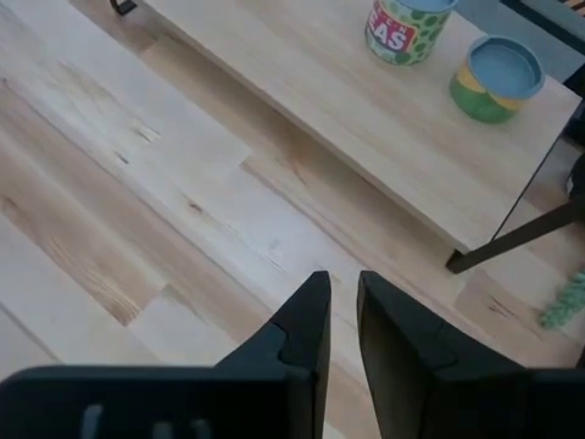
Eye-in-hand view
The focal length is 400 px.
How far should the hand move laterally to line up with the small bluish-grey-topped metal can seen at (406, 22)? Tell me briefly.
From here, 7.0 cm to the right.
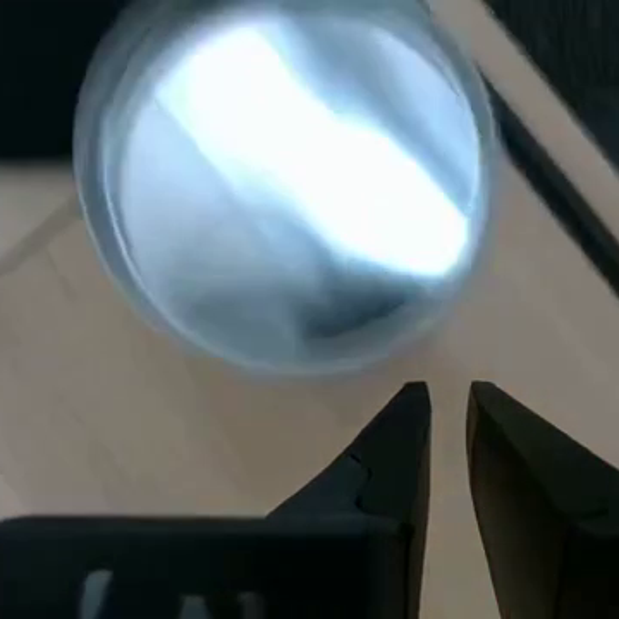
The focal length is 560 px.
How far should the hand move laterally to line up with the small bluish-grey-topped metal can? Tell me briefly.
From here, 3.9 cm to the left.
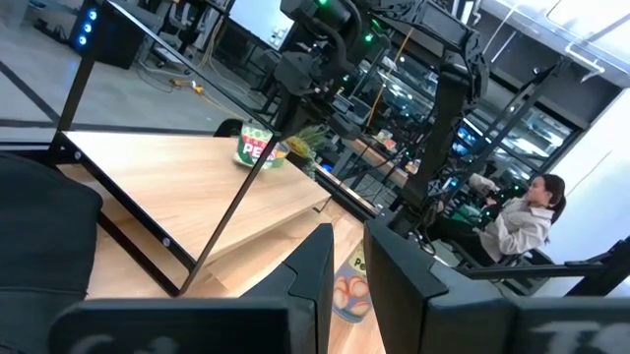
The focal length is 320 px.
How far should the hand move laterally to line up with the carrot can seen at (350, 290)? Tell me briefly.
From here, 3.1 cm to the right.
